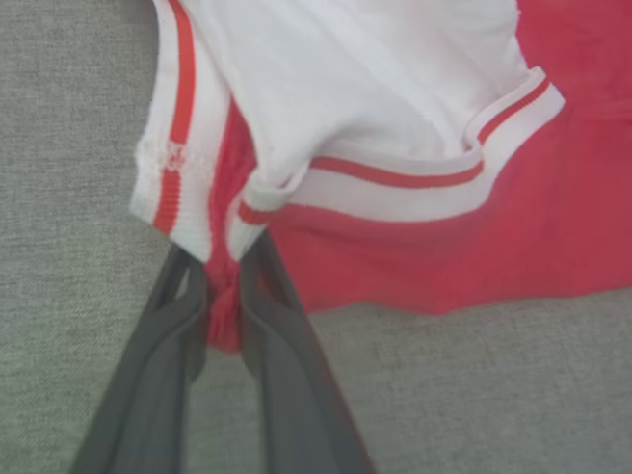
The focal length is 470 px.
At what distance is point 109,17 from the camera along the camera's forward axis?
17.1 cm

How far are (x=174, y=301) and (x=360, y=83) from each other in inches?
2.86

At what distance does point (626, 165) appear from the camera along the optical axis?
19.9cm

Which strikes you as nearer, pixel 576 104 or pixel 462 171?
pixel 462 171

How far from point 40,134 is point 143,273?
0.062 m

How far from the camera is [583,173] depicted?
0.628ft

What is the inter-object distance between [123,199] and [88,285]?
0.030 metres

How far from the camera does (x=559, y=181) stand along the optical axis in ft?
0.608

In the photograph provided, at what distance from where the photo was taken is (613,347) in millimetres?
177

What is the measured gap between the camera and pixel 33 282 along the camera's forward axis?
133 mm

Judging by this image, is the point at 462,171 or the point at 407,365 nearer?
the point at 462,171

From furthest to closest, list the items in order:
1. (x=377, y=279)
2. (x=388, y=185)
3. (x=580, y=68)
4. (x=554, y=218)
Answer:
1. (x=580, y=68)
2. (x=554, y=218)
3. (x=377, y=279)
4. (x=388, y=185)

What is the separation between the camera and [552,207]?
0.593 feet

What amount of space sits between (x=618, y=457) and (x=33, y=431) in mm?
179

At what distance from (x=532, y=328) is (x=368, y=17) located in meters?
0.115

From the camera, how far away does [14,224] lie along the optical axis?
136 millimetres

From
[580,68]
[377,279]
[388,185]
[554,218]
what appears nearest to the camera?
[388,185]

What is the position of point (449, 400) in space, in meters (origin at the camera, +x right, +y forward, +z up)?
(0.041, 0.157, -0.050)

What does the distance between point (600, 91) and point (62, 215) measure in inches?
8.63

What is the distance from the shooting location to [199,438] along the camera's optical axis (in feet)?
0.436

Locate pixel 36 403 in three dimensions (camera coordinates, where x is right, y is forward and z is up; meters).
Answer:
(-0.077, 0.125, -0.047)

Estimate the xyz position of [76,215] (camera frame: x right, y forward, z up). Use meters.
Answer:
(-0.076, 0.142, 0.007)
